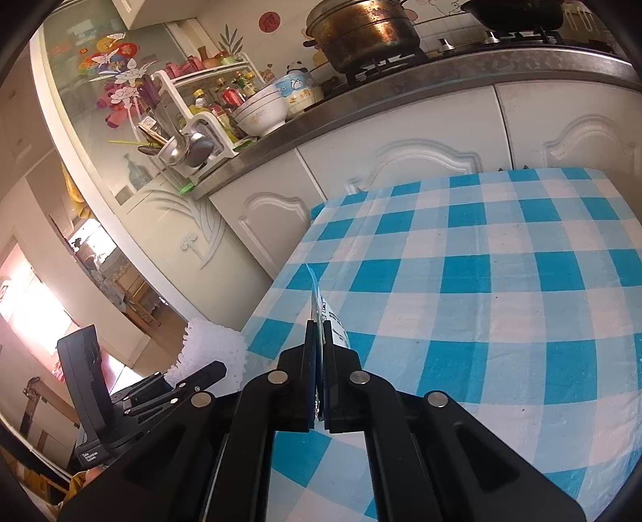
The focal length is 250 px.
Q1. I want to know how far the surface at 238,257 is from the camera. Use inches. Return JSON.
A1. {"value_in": 36.2}

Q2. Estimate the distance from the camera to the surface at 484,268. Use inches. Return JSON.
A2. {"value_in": 9.0}

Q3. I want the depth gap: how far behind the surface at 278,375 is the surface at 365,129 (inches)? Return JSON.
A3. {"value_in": 12.6}

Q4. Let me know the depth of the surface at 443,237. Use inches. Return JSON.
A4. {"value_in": 11.6}

